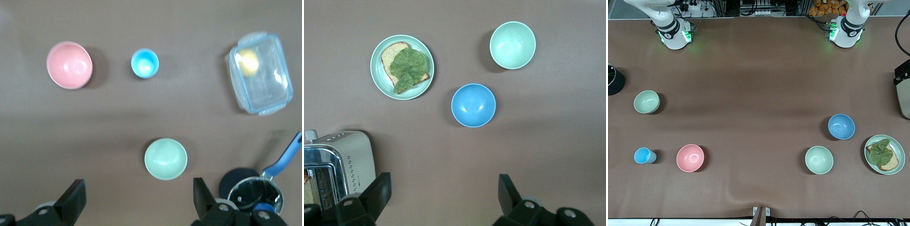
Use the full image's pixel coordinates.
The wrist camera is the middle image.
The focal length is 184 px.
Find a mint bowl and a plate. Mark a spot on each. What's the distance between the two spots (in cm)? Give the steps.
Mint bowl: at (512, 45), depth ≈ 57.5 cm
Plate: at (379, 77), depth ≈ 58.2 cm
Offset across the image ≈ 43.3 cm
Depth offset = 58.2 - 57.5 = 0.7 cm
Total distance = √(offset across the image² + depth offset²) = √(43.3² + 0.7²) = 43.3 cm
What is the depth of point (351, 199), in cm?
10.8
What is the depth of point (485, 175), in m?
0.646
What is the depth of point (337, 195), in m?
0.470
